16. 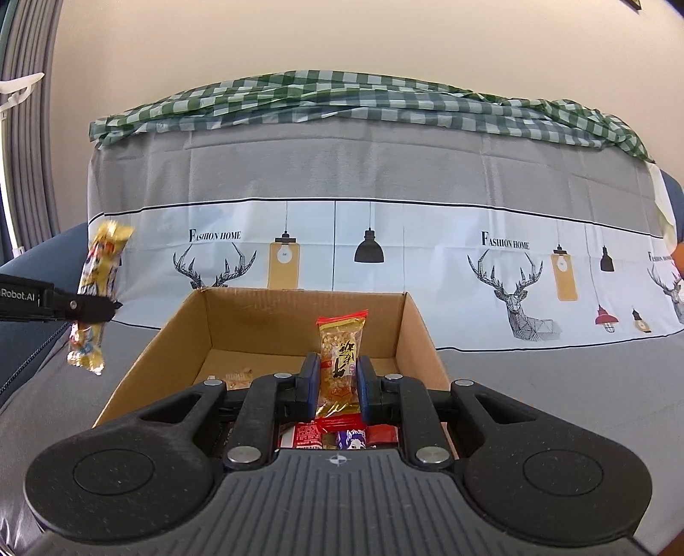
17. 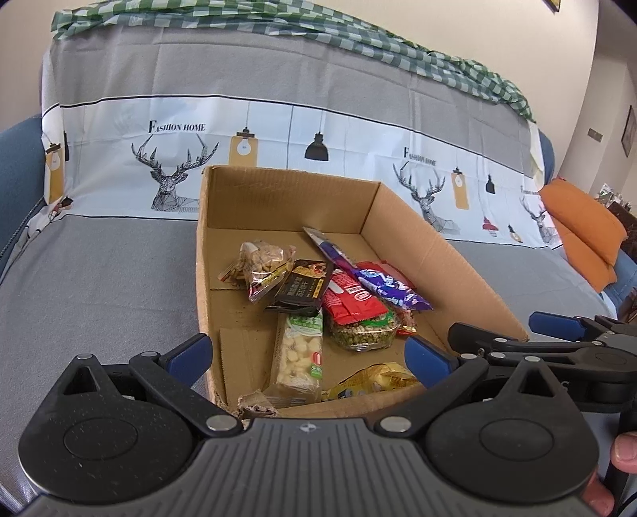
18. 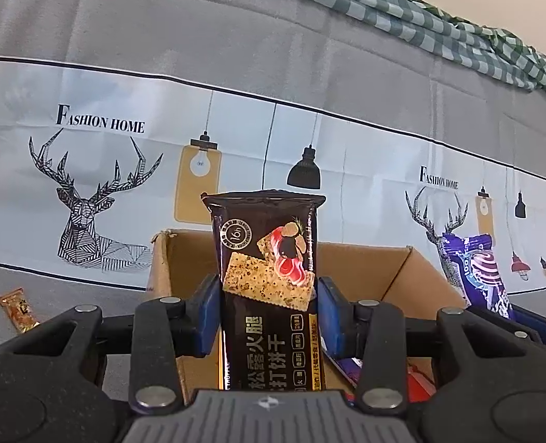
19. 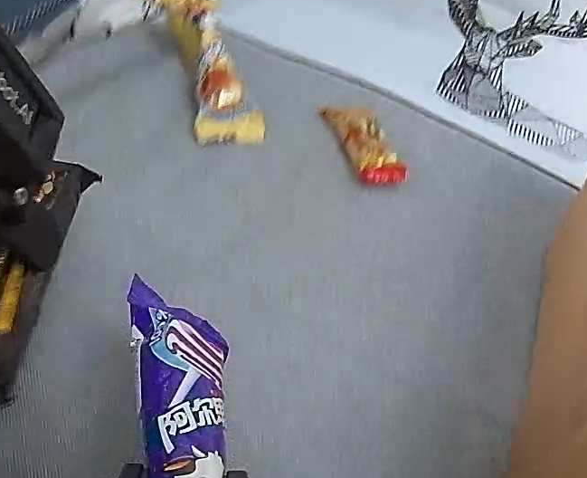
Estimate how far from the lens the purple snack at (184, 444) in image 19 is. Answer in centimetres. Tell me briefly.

About 13 centimeters.

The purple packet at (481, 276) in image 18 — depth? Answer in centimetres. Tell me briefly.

20 centimeters or so.

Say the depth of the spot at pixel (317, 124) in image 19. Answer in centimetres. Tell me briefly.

About 40 centimeters from the camera.

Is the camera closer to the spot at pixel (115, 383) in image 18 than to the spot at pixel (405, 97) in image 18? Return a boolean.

true

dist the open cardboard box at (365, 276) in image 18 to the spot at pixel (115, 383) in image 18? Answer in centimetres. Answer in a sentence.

The distance is about 27 centimeters.

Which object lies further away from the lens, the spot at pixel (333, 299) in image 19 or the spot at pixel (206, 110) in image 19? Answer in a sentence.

The spot at pixel (206, 110) in image 19 is farther.

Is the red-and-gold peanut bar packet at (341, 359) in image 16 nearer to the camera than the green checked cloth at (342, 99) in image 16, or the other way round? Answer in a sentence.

The red-and-gold peanut bar packet is the nearer one.

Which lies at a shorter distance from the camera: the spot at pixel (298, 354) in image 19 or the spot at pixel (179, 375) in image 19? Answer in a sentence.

It looks like the spot at pixel (179, 375) in image 19 is nearer.

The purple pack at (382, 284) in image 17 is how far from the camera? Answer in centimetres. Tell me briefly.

Somewhere near 35 centimeters.

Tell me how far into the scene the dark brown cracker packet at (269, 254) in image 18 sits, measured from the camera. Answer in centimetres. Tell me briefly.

Close to 15 centimeters.

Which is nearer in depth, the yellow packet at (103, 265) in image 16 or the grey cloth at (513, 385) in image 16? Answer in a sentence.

The yellow packet is closer.

